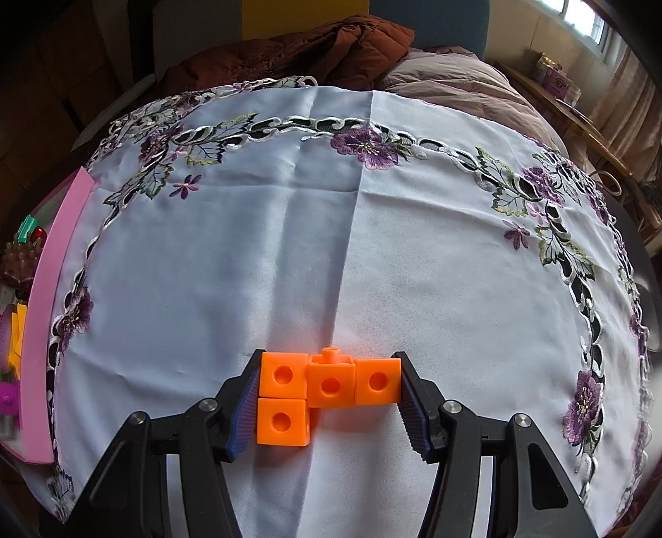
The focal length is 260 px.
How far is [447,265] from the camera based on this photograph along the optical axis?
146 millimetres

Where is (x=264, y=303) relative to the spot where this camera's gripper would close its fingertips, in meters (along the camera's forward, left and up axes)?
(0.003, 0.036, 0.029)

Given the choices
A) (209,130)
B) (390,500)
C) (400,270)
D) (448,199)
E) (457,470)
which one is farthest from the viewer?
(209,130)

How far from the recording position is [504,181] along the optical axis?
18.5 centimetres

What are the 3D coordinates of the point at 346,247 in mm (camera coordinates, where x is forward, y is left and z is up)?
(148, -10, 25)

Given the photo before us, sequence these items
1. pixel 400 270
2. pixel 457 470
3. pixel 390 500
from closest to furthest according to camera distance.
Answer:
pixel 457 470 → pixel 390 500 → pixel 400 270

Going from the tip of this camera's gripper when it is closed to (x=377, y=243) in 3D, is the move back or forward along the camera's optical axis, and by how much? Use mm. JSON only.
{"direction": "forward", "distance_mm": 21}

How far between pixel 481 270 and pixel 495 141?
0.200 metres

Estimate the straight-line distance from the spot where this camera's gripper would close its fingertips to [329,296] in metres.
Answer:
0.033

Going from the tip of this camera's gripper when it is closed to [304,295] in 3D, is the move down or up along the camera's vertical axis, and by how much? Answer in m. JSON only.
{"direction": "up", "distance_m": 0.033}

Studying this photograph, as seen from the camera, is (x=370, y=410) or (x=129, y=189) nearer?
(x=370, y=410)

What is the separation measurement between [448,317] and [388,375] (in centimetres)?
5.8

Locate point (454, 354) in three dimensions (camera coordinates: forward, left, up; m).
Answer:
(0.123, -0.068, -0.035)

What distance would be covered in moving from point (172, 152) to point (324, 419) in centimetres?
26.0

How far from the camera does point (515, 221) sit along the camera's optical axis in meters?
0.165

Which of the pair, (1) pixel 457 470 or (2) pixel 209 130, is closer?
(1) pixel 457 470

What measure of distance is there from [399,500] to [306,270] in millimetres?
134

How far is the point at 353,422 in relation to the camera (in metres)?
0.108

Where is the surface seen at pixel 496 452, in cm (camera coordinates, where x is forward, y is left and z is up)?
(5.8, -5.6, -5.5)

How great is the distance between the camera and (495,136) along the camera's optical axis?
0.219 metres

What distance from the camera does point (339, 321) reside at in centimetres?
13.0

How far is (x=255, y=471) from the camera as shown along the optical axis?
9.5 cm

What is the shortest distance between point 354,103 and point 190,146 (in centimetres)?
17.8

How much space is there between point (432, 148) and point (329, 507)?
27.5 cm

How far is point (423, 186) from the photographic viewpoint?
0.570 ft

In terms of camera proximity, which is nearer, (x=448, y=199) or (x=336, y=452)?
(x=336, y=452)

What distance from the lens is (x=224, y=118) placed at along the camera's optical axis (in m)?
0.213
